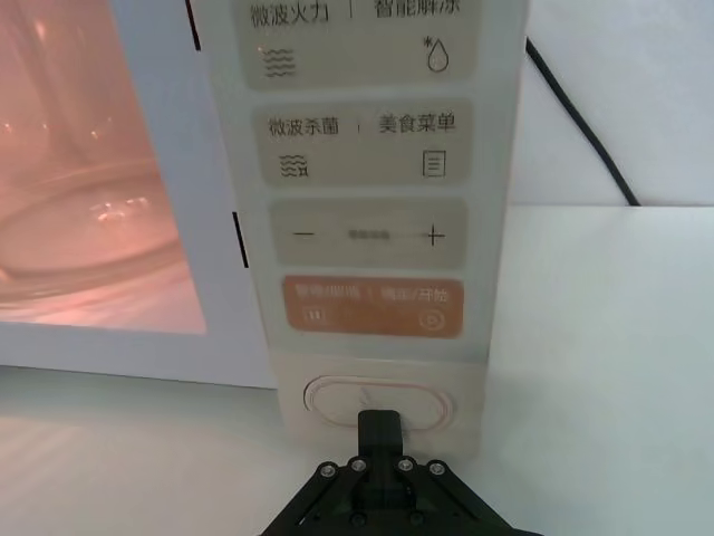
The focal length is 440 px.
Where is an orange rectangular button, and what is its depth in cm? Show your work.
Position in the image: (373, 307)
Edges: (284, 304), (463, 308)
Size in the image = √((463 - 284)² + (308 - 304)²) = 179 px
Physical size ≈ 6.1 cm
Distance = focal length · physical size / size in the image = 440 · 6.1 / 179 = 15.0 cm
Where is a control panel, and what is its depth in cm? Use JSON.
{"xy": [368, 166], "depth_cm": 12.3}
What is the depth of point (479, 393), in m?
0.163
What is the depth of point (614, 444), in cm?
20.1
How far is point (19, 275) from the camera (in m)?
0.263
